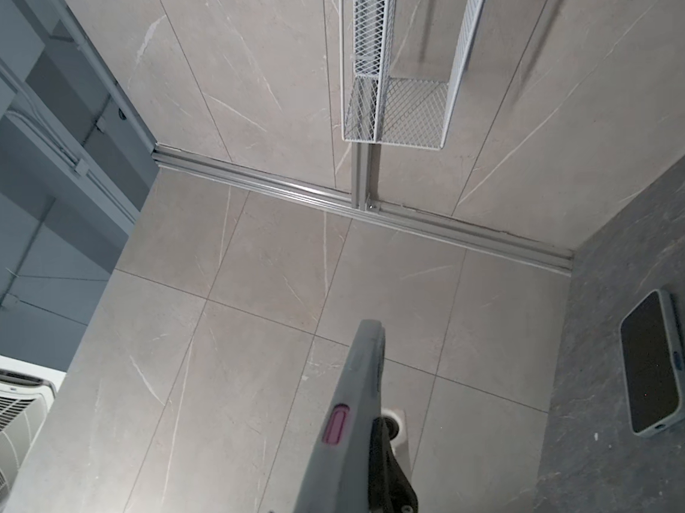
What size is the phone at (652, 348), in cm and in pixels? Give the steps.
Actual size ≈ 15.0 cm
Edge pixels: (646, 296), (663, 428)
Size in the image = √((663 − 646)² + (428 − 296)²) = 133 px
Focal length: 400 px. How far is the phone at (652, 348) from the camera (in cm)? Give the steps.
Depth = focal length × actual size / size in the image = 400 × 15.0 / 133 = 45.1 cm
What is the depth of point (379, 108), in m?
0.530
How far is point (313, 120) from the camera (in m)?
0.711
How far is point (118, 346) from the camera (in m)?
0.883
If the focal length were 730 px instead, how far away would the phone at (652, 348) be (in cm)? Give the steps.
Depth = focal length × actual size / size in the image = 730 × 15.0 / 133 = 82.3 cm
